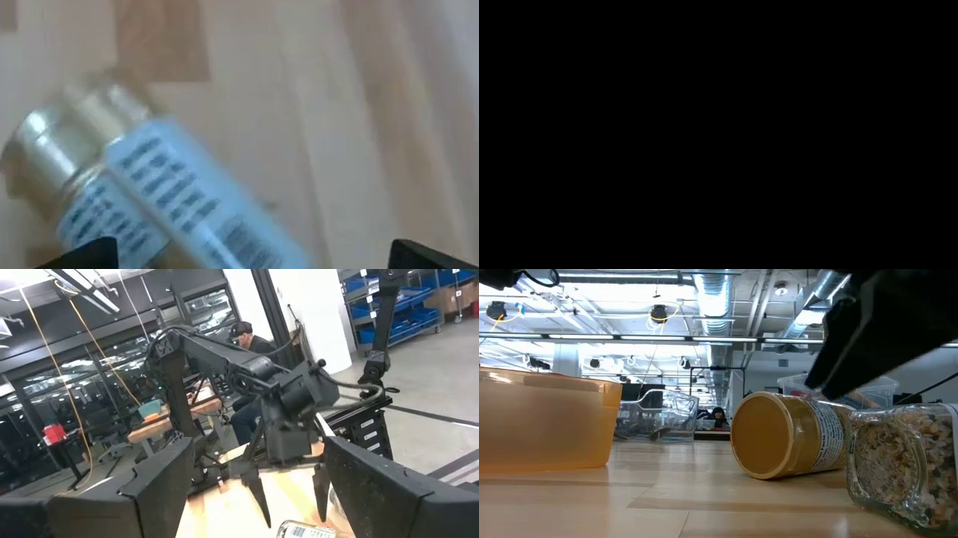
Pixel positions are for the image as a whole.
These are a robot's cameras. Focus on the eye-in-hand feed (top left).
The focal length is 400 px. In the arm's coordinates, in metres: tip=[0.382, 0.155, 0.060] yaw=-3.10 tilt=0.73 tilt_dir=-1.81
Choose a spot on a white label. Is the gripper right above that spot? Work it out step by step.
White label: pixel (159, 245)
Spot straight below the gripper: (245, 260)
Gap right in the picture ≈ -0.025 m
Gap up in the picture ≈ 0.004 m
Picture right, in the arm's axes = (cos(yaw), sin(yaw)) = (cos(-3.10), sin(-3.10)) = (-0.999, -0.042)
Picture up, in the arm's axes = (-sin(yaw), cos(yaw)) = (0.042, -0.999)
Move = gap right × picture right + gap up × picture up = -0.025 × (-0.999, -0.042) + 0.004 × (0.042, -0.999) = (0.025, -0.003) m
New position = tip + move = (0.382, 0.155) + (0.025, -0.003) = (0.407, 0.152) m
Distance to move = √(0.025² + (-0.003)²) = 0.025 m
Lined up (within 0.02 m)? 0.025 ≥ 0.02, so no
